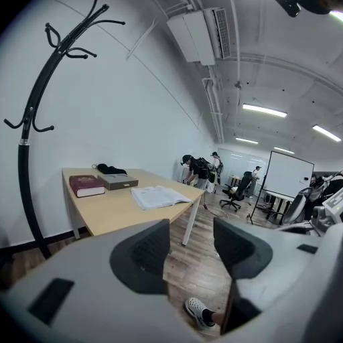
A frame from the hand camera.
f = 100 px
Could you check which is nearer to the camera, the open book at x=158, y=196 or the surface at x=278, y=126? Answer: The open book at x=158, y=196 is closer.
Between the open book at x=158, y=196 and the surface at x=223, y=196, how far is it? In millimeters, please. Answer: I'd say 3594 millimeters.
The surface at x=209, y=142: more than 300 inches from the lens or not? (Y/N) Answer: N.
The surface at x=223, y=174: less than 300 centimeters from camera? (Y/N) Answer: N.
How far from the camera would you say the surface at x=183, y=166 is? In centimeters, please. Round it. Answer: Close to 285 centimeters.
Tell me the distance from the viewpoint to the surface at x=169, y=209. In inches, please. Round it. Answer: The depth is 21 inches.
